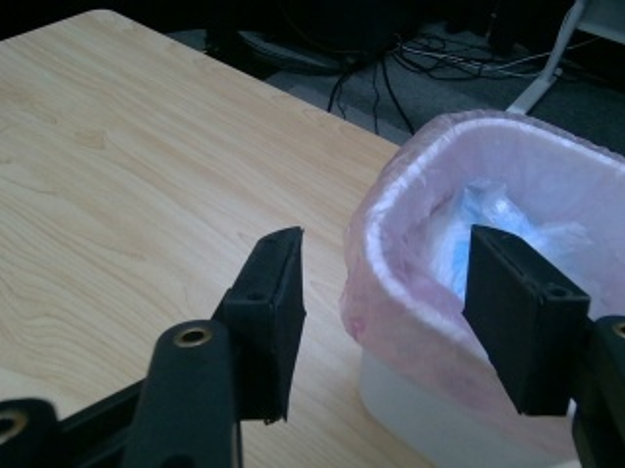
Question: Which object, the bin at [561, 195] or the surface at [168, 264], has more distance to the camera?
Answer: the surface at [168, 264]

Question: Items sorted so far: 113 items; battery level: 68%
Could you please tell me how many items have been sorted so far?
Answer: So far, 113 items have been sorted.

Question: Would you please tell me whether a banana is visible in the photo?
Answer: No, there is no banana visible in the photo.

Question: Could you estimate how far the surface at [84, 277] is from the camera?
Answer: around 32.9 cm

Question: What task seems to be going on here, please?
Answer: Possibly putting rubbish in a bin

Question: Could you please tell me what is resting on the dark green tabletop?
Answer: The tabletop is actually a light wood colour, and a lined bin is resting on it.

